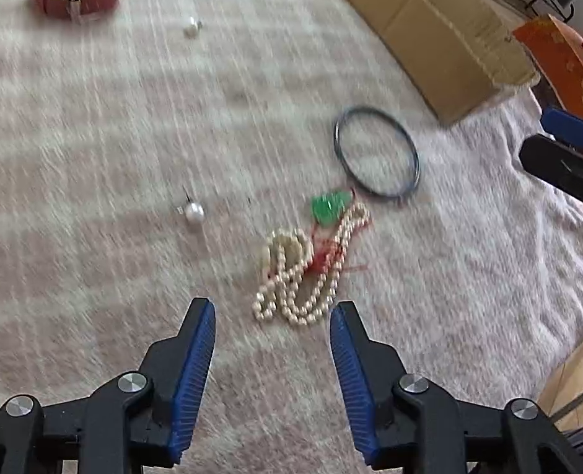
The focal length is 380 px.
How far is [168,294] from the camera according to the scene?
0.533 feet

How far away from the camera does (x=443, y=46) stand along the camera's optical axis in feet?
0.845

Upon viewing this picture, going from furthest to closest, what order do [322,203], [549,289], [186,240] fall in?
[549,289], [322,203], [186,240]

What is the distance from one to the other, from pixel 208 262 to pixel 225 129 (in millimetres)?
76

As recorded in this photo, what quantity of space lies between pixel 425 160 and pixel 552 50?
1.651m

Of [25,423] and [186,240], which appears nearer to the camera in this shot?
[25,423]

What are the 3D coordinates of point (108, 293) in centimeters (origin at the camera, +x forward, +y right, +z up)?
(15.0, -7.8, -2.5)

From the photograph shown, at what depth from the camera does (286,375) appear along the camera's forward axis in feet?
0.576

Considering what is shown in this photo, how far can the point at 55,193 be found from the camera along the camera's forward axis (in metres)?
0.150

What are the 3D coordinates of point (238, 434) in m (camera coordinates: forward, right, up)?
(0.156, -0.023, -0.090)

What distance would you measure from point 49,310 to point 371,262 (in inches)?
6.71

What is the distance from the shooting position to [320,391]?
18.0 cm

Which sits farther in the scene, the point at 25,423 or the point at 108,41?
the point at 108,41

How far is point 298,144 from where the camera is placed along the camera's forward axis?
0.221 metres

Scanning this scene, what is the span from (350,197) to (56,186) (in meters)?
0.162

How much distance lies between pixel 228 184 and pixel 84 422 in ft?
0.476

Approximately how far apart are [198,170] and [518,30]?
186.3cm

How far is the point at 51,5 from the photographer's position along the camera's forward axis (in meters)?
0.164

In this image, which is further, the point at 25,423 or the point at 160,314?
the point at 160,314

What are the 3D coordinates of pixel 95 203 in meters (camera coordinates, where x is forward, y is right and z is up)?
(0.158, -0.089, 0.014)

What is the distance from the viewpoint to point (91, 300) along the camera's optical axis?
0.146 metres

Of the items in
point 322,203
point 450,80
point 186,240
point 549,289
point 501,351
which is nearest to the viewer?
point 186,240

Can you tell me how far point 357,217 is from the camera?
0.745 feet
